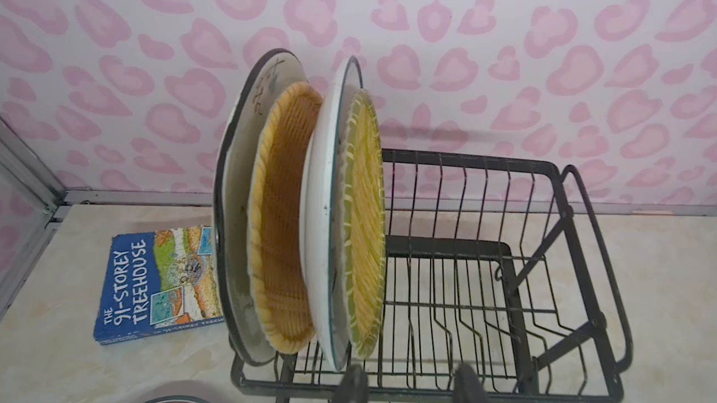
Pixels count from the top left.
> If the hand sits mid-frame, which side of it, left or right, has less room to spare because of the cream plate at x=233, y=215?
1: left 2: right
1
> Starting from the middle of the photo, should the arm slide right or left to avoid the cream plate at x=233, y=215?
1: right 2: left
1
